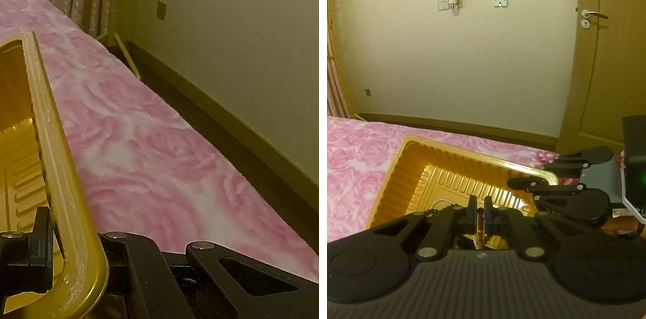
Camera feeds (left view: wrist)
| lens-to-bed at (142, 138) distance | 0.4 meters |
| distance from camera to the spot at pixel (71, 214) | 0.1 meters |
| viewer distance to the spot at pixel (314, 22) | 1.2 meters |
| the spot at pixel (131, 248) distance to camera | 0.1 meters |
